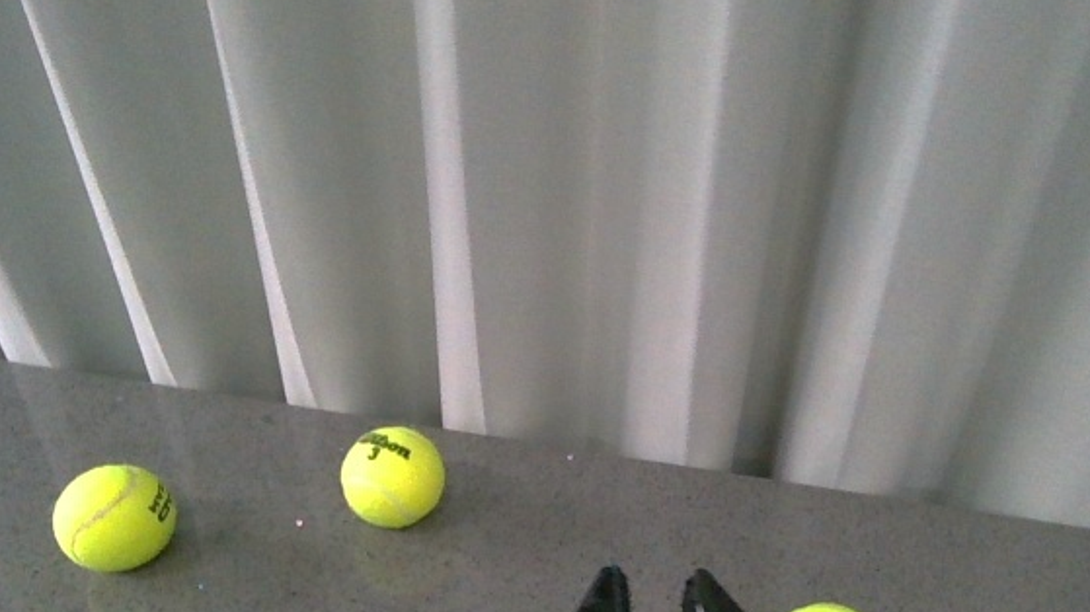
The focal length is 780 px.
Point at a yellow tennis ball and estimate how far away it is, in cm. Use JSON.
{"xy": [116, 513], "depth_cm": 47.4}
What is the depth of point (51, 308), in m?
0.68
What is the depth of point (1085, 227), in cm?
48.2
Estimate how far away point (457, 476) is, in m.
0.60
